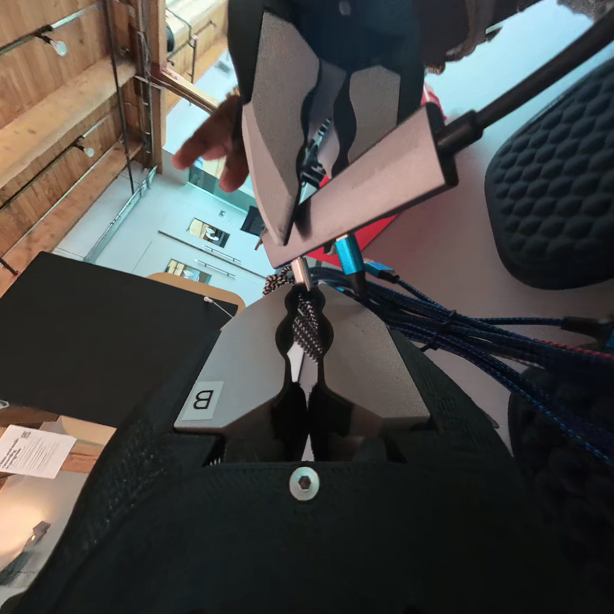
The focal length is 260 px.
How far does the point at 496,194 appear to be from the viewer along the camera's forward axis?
243 mm

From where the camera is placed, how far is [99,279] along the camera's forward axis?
21.63 inches

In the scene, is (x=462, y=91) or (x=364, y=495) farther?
(x=462, y=91)

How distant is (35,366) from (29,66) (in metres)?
4.065

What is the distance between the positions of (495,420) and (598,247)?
130mm

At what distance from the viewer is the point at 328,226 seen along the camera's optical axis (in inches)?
3.94

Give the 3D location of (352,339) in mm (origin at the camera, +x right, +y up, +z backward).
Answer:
(16, -11, -90)

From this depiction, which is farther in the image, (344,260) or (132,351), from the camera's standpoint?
(132,351)

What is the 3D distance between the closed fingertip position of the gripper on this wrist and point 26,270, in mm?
709

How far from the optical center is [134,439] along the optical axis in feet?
0.199

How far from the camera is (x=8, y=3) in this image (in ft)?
7.331

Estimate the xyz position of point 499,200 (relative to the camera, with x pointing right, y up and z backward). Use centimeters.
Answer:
(17.7, 9.8, -23.7)

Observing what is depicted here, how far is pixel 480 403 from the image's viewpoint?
0.659ft

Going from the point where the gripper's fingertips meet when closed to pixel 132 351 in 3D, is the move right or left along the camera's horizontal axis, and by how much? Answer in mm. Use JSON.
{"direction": "left", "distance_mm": 338}

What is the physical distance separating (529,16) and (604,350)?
45.6 centimetres

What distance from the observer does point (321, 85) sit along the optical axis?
0.436 feet

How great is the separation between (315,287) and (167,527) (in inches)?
3.74

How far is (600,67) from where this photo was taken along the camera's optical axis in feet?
0.659

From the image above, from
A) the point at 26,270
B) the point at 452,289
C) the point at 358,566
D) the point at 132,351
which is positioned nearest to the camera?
the point at 358,566

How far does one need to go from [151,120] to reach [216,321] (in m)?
5.585

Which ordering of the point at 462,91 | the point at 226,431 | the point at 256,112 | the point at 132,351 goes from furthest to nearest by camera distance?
the point at 132,351 > the point at 462,91 > the point at 256,112 > the point at 226,431

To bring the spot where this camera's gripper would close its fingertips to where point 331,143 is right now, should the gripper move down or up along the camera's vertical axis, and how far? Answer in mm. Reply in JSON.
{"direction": "up", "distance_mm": 78}

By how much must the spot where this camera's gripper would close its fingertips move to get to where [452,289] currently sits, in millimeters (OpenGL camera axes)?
(153, 9, -126)

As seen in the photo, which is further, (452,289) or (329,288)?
(452,289)

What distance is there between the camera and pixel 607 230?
15.7 centimetres

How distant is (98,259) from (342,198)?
5.488m

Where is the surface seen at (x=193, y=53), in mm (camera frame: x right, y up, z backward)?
(-2088, 4661, -4732)
